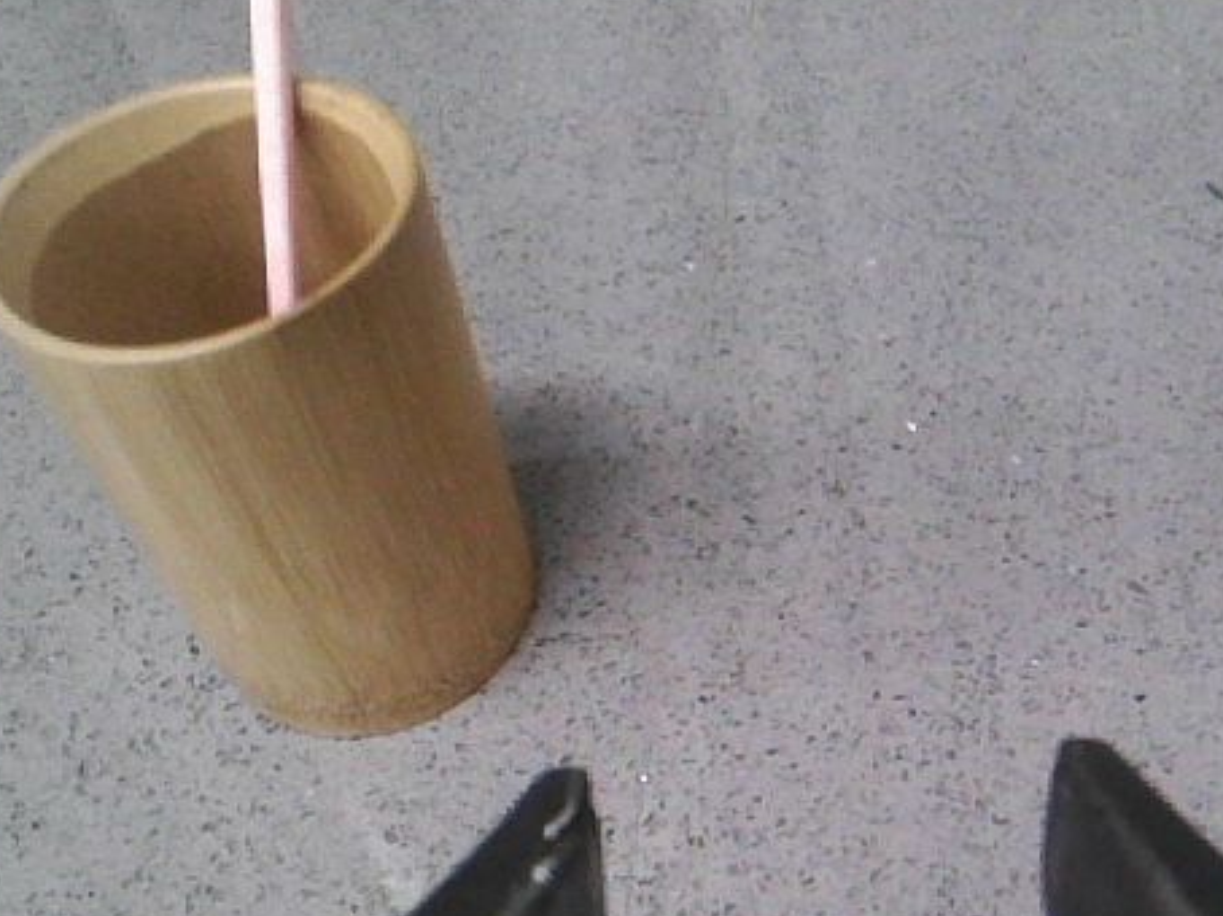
How wide does the hand have to open to take the yellow-brown bamboo cylinder near x=278, y=413?
A. 0.08 m
B. 0.05 m
C. 0.11 m
Answer: A
For this image, determine the depth of the pale pink chopstick near x=273, y=95.
A. 0.14 m
B. 0.27 m
Answer: B
So how long's the yellow-brown bamboo cylinder near x=278, y=413?
A. 0.15 m
B. 0.22 m
C. 0.10 m
Answer: A
Range to the yellow-brown bamboo cylinder near x=278, y=413?
A. 1.08 m
B. 0.24 m
C. 0.50 m
Answer: B
